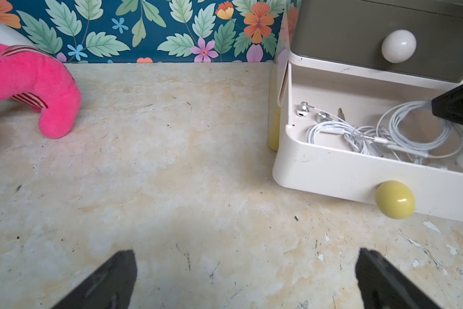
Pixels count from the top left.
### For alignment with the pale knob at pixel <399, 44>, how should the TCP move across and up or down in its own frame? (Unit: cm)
14.0 cm right; 5.3 cm up.

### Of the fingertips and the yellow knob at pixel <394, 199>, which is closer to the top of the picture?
The yellow knob at pixel <394, 199>.

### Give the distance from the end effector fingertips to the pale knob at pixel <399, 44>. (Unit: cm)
Around 22.6 cm.

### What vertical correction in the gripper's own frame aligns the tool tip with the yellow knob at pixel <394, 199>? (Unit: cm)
4.4 cm down.

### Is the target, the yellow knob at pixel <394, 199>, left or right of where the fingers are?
Right.

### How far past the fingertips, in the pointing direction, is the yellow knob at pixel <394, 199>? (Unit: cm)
Around 8.1 cm.

